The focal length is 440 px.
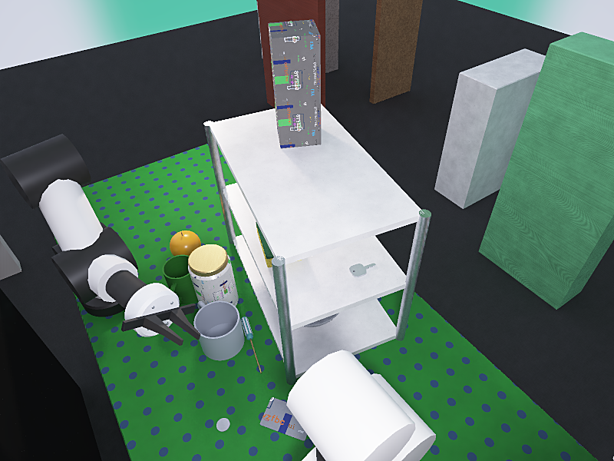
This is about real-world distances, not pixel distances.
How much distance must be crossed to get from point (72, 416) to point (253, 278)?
38.03 inches

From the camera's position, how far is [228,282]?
90.0 cm

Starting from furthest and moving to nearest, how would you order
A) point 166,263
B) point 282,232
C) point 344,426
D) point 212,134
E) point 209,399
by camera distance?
point 166,263 > point 212,134 > point 209,399 > point 282,232 > point 344,426

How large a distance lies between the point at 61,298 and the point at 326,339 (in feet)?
5.801

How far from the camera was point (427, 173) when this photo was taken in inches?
110.01

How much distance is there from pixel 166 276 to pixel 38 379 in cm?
72.0

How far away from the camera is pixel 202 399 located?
2.679ft

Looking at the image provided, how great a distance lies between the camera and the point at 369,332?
0.898 meters

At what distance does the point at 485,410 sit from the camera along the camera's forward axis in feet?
2.579

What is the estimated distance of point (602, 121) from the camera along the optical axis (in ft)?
4.956

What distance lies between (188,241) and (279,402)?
435 mm

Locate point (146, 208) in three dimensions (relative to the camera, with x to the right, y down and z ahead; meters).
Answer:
(-0.449, -0.061, 1.225)

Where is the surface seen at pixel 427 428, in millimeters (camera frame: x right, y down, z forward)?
(166, 272, 603)

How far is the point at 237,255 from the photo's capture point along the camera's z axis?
3.555 feet

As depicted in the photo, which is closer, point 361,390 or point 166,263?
point 361,390

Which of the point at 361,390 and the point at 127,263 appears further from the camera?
the point at 127,263

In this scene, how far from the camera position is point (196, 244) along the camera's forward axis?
1.047m

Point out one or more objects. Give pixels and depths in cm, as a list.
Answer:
- box (296, 81): 72.9 cm
- coin (222, 425): 77.9 cm
- card (282, 419): 78.4 cm
- key (360, 270): 80.1 cm
